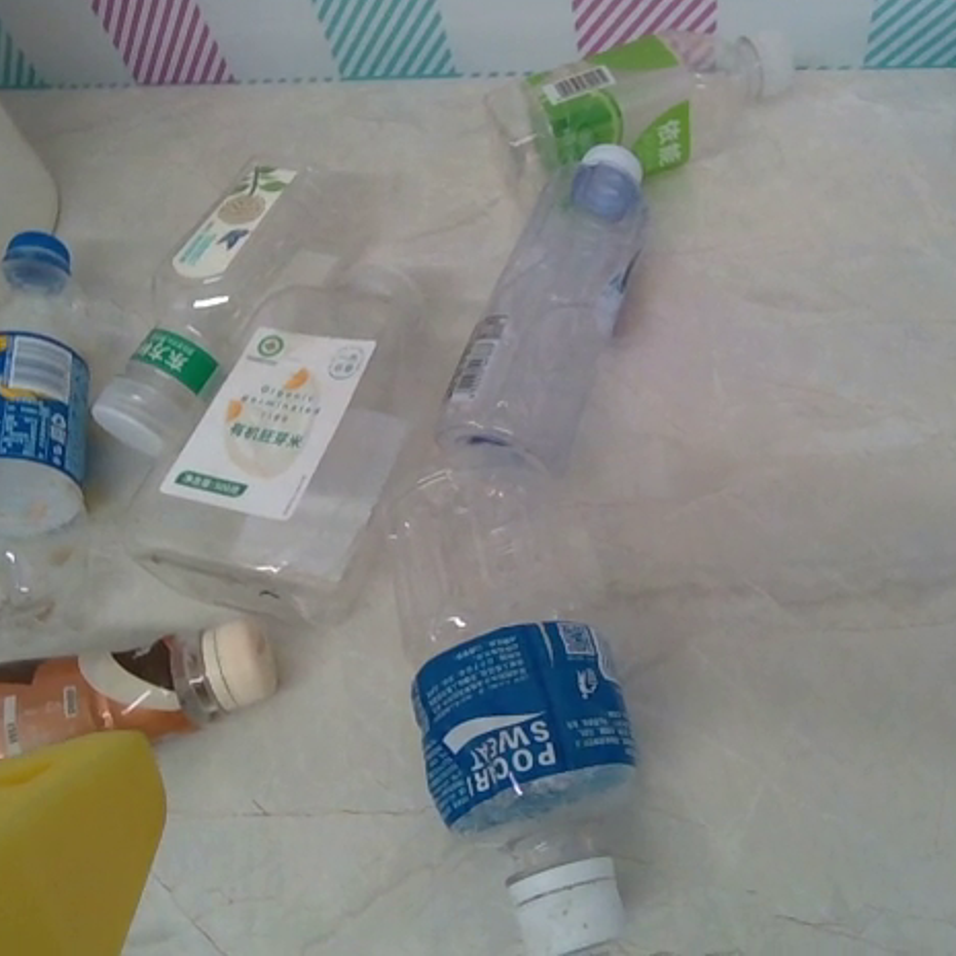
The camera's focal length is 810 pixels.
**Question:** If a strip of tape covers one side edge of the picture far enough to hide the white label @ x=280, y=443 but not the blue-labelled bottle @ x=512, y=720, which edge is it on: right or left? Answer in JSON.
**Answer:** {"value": "left"}

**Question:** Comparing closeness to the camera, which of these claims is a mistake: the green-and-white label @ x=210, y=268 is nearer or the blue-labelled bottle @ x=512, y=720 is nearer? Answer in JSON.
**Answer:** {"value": "the green-and-white label is nearer"}

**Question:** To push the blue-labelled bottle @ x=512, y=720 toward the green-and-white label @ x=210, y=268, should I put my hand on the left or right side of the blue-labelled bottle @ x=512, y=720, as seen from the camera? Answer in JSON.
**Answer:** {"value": "right"}

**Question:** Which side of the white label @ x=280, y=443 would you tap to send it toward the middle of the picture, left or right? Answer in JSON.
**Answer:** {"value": "left"}

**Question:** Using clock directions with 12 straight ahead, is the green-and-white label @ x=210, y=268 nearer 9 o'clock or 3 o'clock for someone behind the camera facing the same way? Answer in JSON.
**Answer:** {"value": "9 o'clock"}

